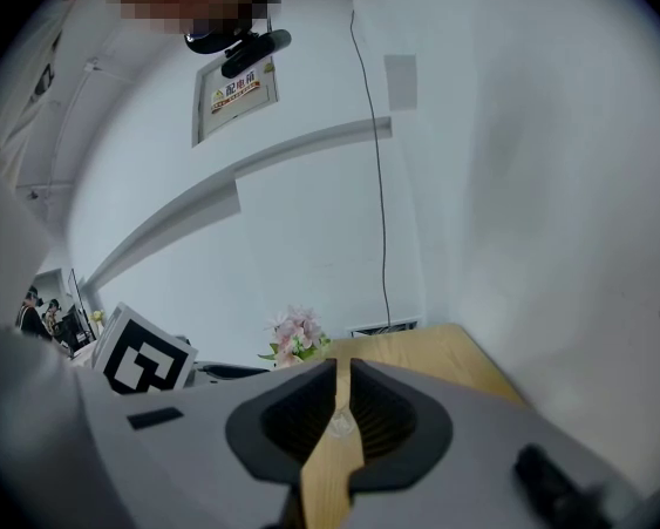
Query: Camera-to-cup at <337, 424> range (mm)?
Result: 277
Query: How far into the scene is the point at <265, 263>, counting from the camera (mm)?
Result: 729
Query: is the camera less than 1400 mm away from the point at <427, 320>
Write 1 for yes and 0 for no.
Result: 1
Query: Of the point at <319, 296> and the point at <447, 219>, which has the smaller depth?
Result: point at <447, 219>
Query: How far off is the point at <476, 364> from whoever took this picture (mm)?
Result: 327
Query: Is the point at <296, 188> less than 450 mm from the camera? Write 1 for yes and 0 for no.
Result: 0
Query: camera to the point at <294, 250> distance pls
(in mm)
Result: 696
